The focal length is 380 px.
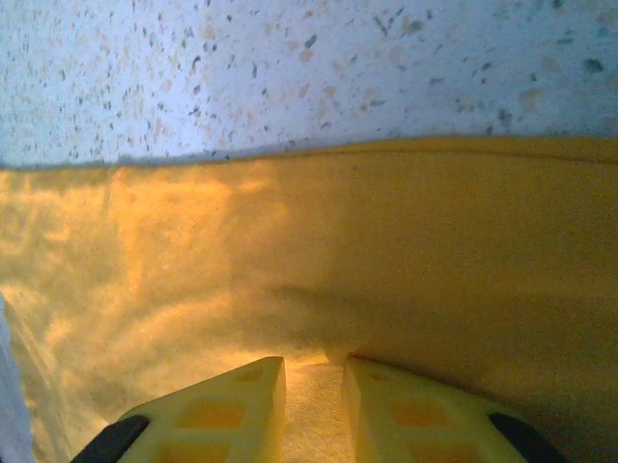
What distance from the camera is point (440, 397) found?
7.0cm

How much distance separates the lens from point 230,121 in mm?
103

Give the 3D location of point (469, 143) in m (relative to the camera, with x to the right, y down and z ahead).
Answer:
(0.028, -0.016, 0.067)

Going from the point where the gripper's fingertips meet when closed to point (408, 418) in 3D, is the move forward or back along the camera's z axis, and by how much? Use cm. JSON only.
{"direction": "back", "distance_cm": 2.2}

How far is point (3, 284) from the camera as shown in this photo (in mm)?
257

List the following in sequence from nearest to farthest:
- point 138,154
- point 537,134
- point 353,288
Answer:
point 537,134
point 353,288
point 138,154

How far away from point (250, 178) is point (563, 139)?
71 mm

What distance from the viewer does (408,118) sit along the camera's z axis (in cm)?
7.3

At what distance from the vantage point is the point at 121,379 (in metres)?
0.168

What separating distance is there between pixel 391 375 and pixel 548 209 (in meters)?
0.043

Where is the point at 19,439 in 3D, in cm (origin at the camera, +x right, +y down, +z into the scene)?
(-25.4, 17.8, 32.8)

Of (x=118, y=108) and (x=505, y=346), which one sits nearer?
(x=505, y=346)

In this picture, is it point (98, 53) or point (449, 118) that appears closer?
point (449, 118)

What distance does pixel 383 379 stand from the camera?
7.7 centimetres

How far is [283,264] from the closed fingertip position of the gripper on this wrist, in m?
0.029

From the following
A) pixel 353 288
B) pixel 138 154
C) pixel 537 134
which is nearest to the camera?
pixel 537 134

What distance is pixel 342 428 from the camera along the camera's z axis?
97 millimetres

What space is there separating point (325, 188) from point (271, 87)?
0.096ft

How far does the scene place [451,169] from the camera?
6.9 cm

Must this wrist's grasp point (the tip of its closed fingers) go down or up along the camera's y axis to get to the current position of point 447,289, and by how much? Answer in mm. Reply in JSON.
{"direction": "up", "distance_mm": 24}

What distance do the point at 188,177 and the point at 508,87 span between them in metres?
0.091

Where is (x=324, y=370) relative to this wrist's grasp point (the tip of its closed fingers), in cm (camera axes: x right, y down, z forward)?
(0.2, 0.1, 0.6)

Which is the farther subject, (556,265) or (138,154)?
(138,154)

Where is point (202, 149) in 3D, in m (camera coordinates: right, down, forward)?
(-0.032, -0.026, 0.112)

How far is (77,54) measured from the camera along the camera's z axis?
0.151 meters

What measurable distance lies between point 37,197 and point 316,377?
182 millimetres
